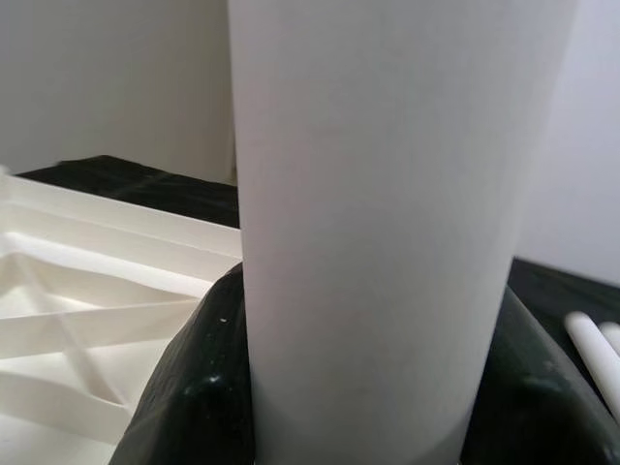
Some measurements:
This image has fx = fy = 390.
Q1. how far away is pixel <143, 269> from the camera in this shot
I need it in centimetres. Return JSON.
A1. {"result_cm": 34.6}

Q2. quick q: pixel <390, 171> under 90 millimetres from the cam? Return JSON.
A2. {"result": true}

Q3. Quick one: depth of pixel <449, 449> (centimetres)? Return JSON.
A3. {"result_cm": 5.9}

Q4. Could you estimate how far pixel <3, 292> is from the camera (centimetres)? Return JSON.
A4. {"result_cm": 29.1}

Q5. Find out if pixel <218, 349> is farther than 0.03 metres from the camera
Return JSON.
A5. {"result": true}

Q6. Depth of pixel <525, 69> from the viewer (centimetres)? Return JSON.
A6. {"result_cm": 4.9}

